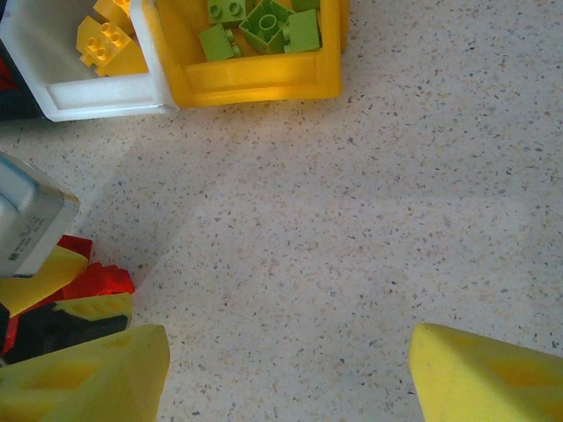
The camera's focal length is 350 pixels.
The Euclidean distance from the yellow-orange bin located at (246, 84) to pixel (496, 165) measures seventeen centimetres.
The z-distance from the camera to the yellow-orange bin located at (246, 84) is twenty-three centimetres.
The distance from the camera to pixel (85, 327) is seventeen centimetres.
